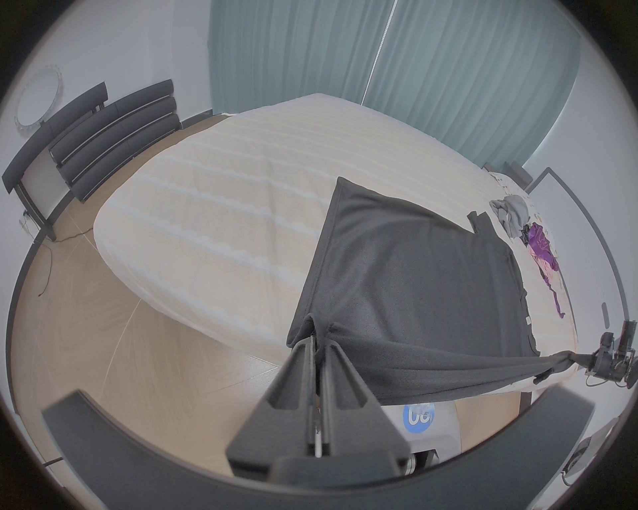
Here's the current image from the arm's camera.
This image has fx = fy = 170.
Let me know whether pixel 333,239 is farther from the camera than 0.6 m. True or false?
False.
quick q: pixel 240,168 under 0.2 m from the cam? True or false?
False.
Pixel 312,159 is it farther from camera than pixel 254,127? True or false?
False.
